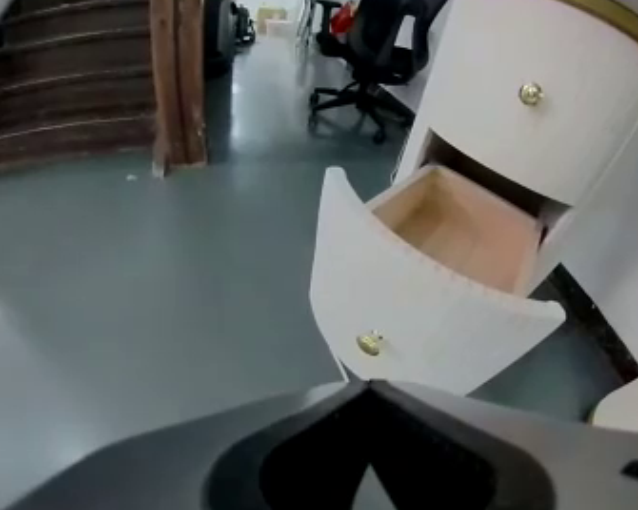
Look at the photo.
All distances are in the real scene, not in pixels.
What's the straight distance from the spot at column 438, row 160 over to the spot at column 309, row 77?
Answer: ~2.224 metres
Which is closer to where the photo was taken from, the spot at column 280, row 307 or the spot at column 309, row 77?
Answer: Pretty sure it's the spot at column 280, row 307.
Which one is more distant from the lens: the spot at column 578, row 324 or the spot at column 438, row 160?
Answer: I think the spot at column 578, row 324.
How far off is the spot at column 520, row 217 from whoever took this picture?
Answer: Roughly 0.395 metres.
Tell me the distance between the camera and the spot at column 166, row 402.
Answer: Approximately 0.526 metres.
